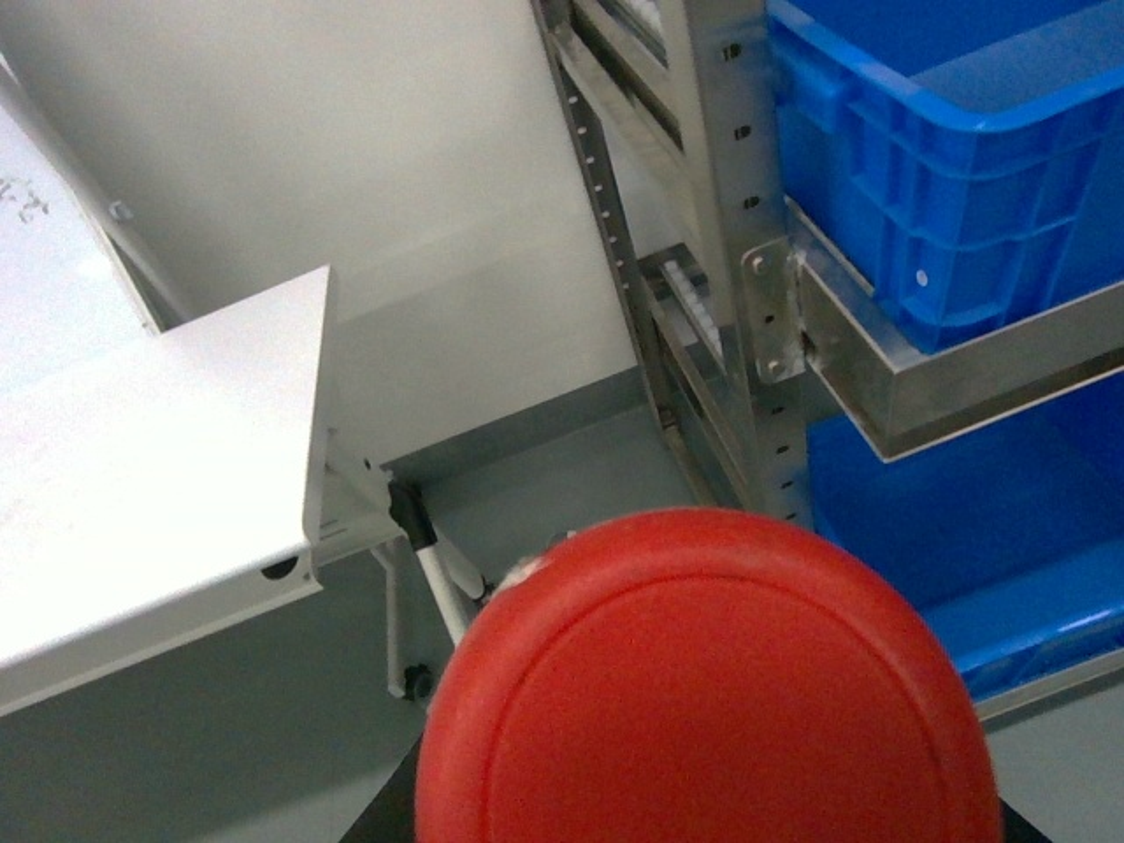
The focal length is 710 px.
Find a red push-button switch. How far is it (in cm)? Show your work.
Location: (703, 694)
Edges: (445, 675), (958, 675)
Apparent size = 958 - 445 = 513 px
Actual size ≈ 5.3 cm
Depth = focal length · actual size / apparent size = 710 · 5.3 / 513 = 7.3 cm
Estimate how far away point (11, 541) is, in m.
0.671
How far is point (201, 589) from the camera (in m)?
0.554
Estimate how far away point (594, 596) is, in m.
0.073
